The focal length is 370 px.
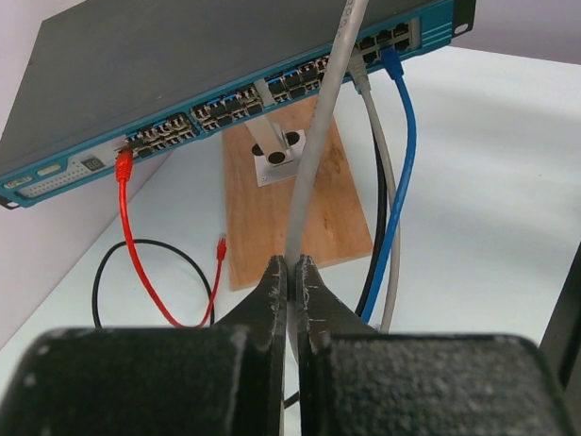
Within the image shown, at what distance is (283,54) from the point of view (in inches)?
11.81

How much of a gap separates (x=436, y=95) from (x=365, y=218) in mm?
274

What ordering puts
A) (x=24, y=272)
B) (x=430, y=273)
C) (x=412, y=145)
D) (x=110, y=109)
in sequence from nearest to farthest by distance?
(x=412, y=145) → (x=110, y=109) → (x=430, y=273) → (x=24, y=272)

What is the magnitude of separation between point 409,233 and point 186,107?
0.35 meters

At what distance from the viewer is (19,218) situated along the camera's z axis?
592 mm

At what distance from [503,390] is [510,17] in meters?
0.81

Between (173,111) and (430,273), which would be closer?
(173,111)

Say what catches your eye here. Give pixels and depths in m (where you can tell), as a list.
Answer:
- small dull metal bracket (275, 162): 0.598 m
- table (502, 227): 0.491 m
- board (275, 225): 0.587 m
- switch (180, 58): 0.346 m
- grey cable (319, 154)

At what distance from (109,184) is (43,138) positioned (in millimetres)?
366

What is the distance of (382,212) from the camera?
25.8 cm

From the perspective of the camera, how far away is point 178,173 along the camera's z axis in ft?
2.40

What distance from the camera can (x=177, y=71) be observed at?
0.34 m

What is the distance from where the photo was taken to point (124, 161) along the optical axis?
336mm

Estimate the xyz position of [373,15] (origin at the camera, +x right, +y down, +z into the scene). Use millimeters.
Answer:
(65, -159, 288)

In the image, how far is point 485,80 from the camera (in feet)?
2.05

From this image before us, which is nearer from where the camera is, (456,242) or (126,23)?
(126,23)

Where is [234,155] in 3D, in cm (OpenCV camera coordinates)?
(-10.5, -11.8, 69.5)

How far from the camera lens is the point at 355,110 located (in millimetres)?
677
